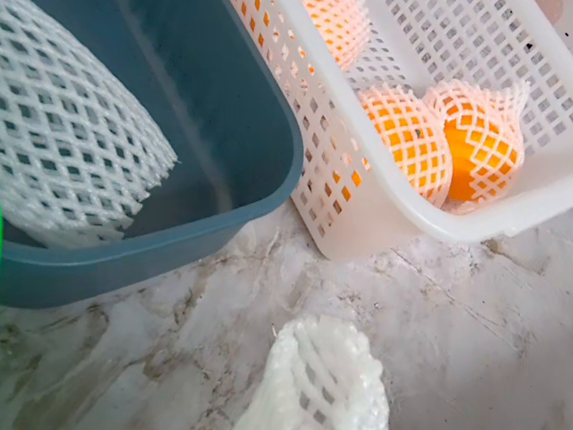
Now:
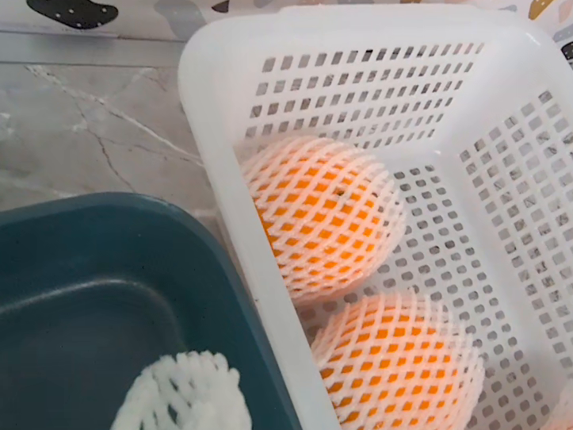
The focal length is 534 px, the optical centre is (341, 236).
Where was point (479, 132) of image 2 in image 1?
out of view
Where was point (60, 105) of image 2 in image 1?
out of view
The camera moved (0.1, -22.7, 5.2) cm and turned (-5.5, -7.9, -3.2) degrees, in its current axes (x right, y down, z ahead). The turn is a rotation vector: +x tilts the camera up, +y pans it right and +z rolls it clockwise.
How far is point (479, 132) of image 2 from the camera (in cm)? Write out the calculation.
Match in image 1: out of view, so can't triangulate
Depth ≈ 37.1 cm
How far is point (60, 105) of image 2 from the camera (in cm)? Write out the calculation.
Match in image 1: out of view, so can't triangulate
Depth ≈ 29.6 cm
